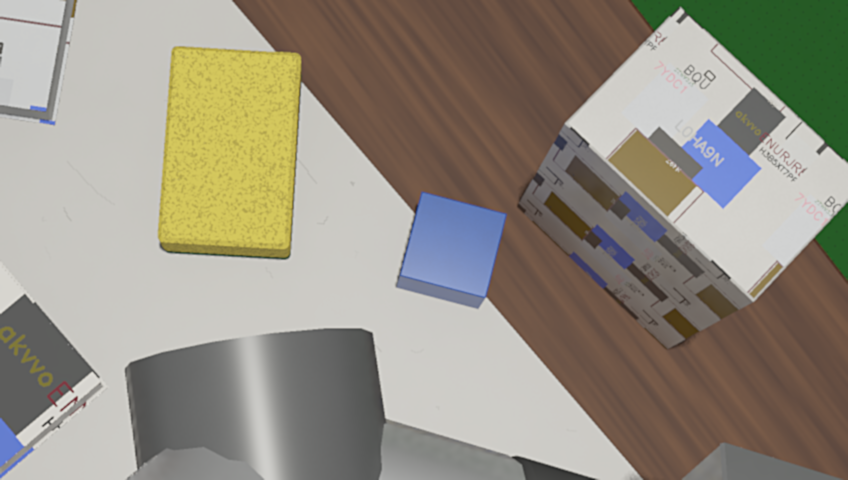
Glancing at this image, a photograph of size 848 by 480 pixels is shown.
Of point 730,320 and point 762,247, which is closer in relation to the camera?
point 762,247

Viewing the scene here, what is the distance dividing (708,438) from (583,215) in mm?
138

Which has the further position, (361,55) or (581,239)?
(361,55)

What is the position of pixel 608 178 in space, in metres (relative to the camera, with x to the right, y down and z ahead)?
(0.070, -0.023, 0.667)

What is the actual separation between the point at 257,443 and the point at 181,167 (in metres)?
0.32

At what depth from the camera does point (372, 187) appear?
32.22 inches

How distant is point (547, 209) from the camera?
77.9 centimetres

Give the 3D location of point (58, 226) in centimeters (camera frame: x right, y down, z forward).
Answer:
(-16.7, -0.6, 80.8)

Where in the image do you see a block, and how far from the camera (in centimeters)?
[451,250], 77.6 centimeters

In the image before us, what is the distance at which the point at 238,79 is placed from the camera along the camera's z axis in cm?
78.9

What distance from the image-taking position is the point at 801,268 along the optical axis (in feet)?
2.70

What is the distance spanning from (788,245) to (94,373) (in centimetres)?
32.3

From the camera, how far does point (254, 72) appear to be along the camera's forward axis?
789 millimetres

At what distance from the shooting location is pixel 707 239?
25.58 inches

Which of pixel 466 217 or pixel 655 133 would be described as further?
pixel 466 217

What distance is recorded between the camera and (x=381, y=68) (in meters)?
0.83

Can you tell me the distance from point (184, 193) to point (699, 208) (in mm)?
243

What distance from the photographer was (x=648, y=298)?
764 mm
